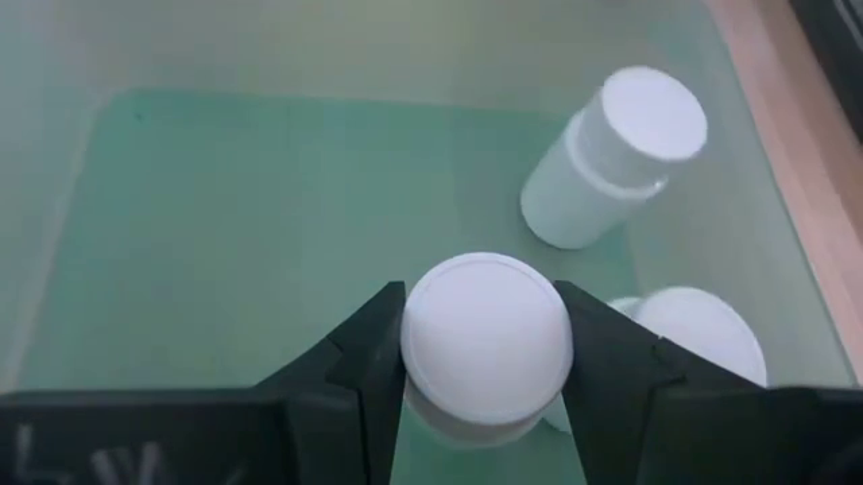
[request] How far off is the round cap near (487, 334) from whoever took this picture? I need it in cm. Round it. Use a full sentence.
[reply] The round cap near (487, 334) has a depth from the camera of 9 centimeters.
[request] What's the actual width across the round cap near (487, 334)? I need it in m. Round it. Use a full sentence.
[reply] Side to side, the width of the round cap near (487, 334) is about 0.03 meters.
